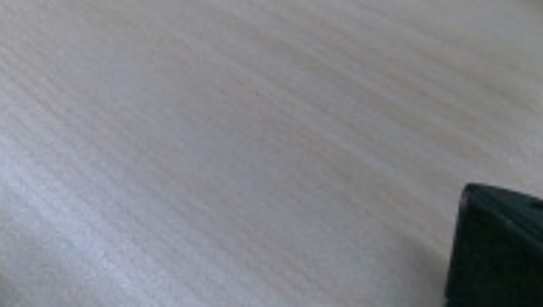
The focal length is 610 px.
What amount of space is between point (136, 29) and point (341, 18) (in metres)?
0.045

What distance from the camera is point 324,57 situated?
135 millimetres

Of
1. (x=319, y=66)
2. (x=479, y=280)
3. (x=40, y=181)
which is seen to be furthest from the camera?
(x=319, y=66)

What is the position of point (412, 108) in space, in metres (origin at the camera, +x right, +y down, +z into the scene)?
(0.027, -0.009, 0.131)

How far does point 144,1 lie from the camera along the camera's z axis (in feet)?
0.446

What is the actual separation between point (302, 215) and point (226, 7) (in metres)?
0.052

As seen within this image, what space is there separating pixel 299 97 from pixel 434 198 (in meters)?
0.032

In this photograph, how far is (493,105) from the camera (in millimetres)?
134

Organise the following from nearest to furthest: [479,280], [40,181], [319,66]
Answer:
[479,280] < [40,181] < [319,66]

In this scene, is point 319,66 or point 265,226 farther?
point 319,66

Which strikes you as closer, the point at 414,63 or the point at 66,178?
the point at 66,178

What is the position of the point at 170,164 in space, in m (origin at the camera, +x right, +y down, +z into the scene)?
(-0.019, 0.002, 0.115)

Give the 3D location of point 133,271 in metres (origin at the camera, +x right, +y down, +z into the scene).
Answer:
(-0.024, 0.021, 0.103)

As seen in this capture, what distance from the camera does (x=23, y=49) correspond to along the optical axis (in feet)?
0.407

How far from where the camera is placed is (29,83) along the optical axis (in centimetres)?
12.0

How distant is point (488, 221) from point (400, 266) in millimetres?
28

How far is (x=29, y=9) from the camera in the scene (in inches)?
5.11

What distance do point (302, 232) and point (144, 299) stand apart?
1.21 inches

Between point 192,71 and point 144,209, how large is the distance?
0.033m

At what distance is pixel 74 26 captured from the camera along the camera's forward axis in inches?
5.09

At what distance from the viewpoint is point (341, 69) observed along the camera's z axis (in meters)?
0.133

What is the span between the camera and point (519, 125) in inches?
5.21
